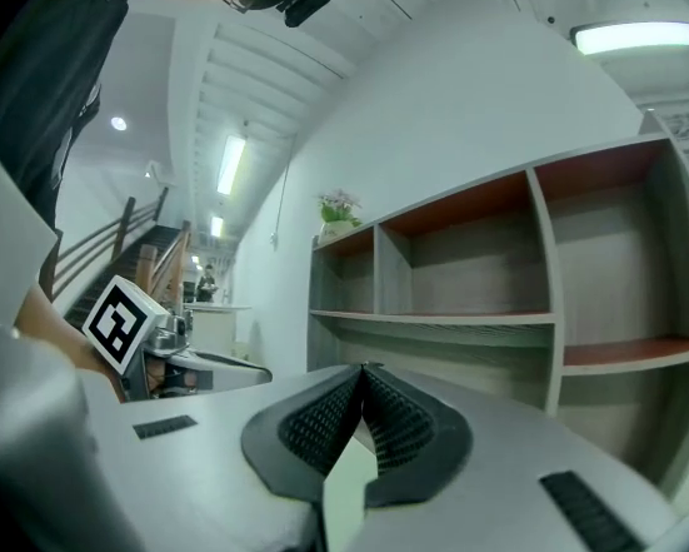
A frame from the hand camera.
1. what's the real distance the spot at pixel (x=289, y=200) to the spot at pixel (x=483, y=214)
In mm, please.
approx. 1457 mm
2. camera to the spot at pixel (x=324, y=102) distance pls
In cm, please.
approx. 134.9 cm
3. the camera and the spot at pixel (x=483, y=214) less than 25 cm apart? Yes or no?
no
